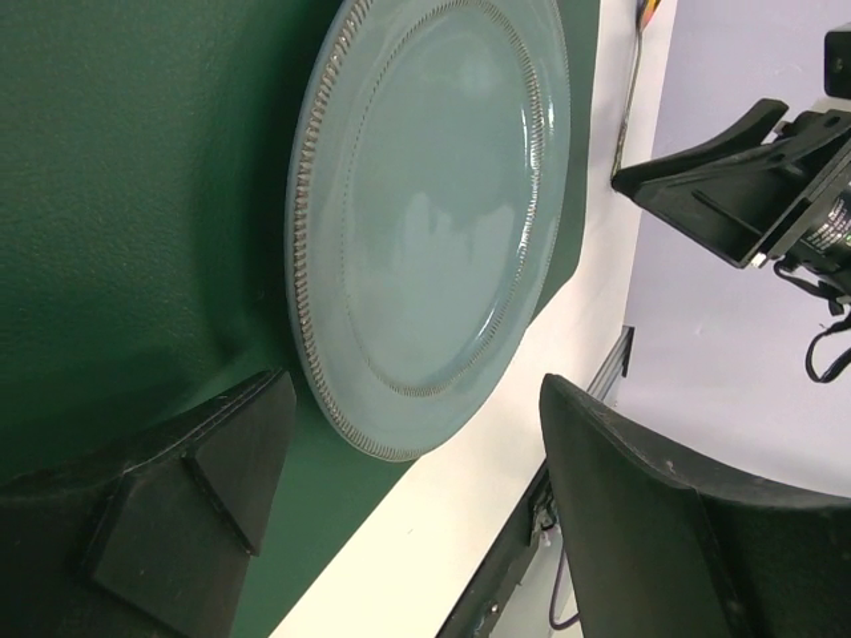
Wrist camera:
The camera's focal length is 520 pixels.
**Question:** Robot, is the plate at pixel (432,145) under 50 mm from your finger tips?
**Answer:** No.

